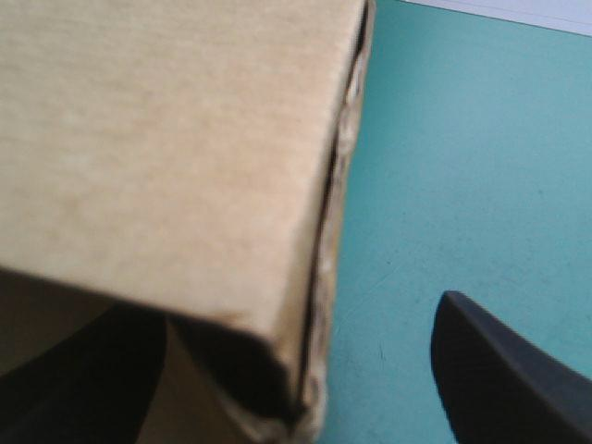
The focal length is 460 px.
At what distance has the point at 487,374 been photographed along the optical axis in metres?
0.09

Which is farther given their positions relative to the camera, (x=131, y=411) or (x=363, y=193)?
(x=363, y=193)

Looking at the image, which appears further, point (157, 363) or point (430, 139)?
point (430, 139)

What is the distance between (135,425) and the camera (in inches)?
4.07

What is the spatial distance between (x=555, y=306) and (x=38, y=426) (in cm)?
25.3

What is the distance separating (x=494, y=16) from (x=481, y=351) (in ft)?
1.36

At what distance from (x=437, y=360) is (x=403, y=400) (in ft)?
0.37

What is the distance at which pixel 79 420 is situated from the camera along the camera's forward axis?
0.08 meters

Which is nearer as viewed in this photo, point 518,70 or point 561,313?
point 561,313

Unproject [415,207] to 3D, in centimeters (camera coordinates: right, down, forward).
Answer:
(7.7, 0.4, 29.0)

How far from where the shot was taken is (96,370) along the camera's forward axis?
8.3cm

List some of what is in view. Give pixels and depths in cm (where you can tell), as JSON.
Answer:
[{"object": "box", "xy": [167, 139]}, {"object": "counter", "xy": [453, 139], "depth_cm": 32.7}]

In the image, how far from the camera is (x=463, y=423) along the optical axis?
10.3 cm

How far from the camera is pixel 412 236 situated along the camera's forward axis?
0.904ft

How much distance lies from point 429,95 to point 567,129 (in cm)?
9.9

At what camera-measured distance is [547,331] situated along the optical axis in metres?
0.24

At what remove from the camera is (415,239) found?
0.28 metres

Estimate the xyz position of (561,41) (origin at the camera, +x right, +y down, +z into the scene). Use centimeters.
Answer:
(23.1, -13.8, 39.9)
